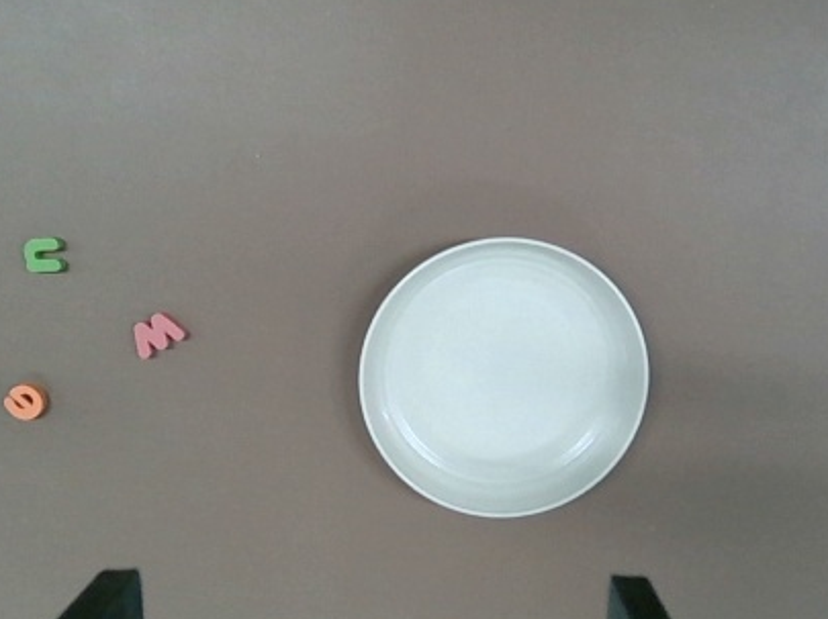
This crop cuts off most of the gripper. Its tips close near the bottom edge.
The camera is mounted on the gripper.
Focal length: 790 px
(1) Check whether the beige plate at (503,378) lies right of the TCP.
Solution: yep
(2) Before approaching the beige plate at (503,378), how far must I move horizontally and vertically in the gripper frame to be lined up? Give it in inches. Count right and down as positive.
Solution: (2.5, 1.5)
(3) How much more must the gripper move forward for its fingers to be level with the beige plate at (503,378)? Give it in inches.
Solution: 15.6
